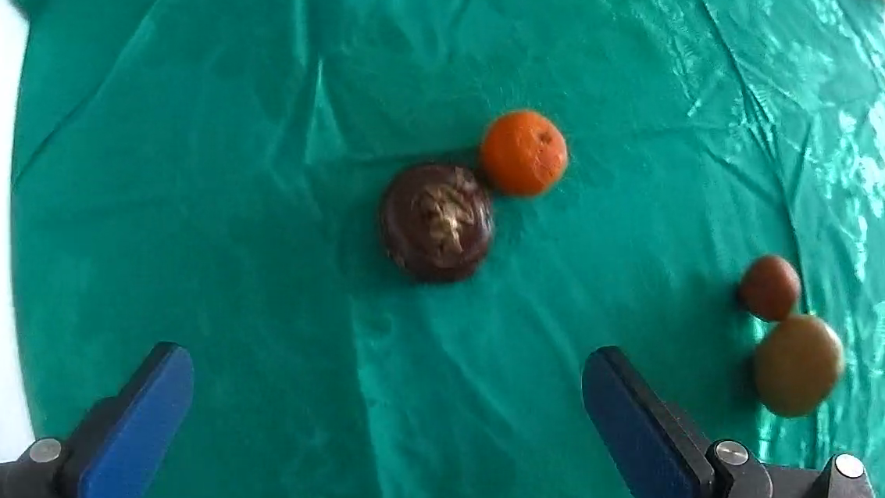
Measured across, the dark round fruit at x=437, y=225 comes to 0.04m.
